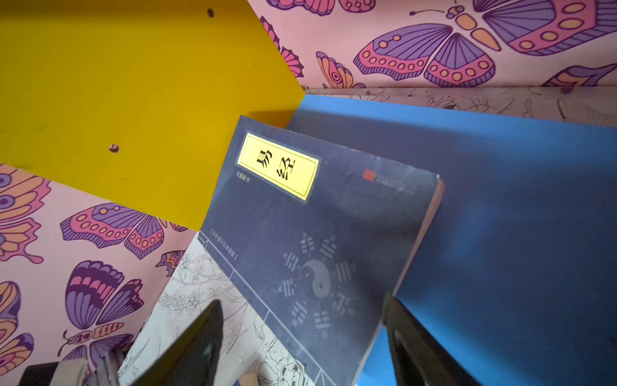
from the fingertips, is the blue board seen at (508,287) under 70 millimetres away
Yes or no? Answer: no
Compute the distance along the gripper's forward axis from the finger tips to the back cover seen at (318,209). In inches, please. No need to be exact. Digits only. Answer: 3
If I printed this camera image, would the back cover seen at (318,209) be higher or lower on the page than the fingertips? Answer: higher
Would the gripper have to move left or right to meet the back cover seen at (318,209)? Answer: right
